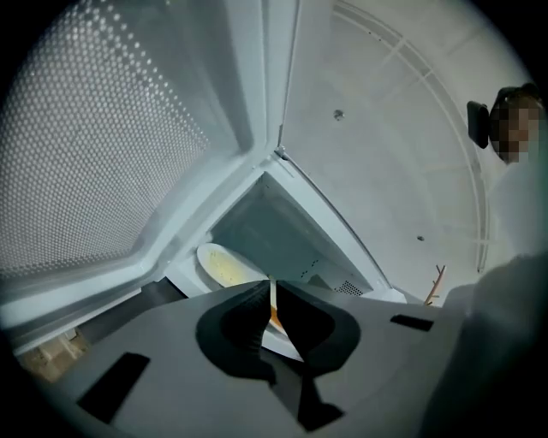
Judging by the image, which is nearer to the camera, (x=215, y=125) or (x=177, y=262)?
(x=215, y=125)

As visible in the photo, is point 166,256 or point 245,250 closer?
point 166,256

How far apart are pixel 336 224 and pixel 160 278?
248 millimetres

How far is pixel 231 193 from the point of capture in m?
0.138

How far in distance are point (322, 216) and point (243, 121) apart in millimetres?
134

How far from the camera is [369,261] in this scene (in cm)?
17.0

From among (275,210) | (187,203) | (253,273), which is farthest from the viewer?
(275,210)

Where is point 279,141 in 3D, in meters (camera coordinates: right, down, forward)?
(0.007, -0.089, 0.130)

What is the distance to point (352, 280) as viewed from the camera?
22.3cm

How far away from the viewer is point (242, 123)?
0.072m

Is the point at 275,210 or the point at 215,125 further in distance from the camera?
the point at 275,210

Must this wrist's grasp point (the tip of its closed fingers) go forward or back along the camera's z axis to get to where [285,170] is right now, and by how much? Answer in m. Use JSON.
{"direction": "forward", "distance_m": 0.040}

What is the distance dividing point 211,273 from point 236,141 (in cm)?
16.4

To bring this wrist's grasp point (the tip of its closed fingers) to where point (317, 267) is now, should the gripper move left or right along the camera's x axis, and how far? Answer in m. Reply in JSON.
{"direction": "right", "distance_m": 0.116}

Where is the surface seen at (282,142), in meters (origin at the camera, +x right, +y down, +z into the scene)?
(0.010, -0.091, 0.136)

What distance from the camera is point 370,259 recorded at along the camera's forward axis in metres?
0.170

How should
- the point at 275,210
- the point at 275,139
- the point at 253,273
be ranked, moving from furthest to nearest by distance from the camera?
the point at 275,210, the point at 253,273, the point at 275,139

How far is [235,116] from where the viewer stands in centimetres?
6.5

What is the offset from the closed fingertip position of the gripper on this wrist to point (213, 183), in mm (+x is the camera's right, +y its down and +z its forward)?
(-58, -85, -9)

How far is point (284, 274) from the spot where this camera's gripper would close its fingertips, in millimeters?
317

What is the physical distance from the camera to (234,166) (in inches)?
4.05

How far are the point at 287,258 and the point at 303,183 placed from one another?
0.298m

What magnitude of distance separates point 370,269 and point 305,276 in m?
0.209

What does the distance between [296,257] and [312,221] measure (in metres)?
0.267

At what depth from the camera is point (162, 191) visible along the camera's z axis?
7.0cm

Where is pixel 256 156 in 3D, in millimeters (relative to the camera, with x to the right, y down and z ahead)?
(-16, -63, 118)

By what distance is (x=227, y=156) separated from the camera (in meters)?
0.092
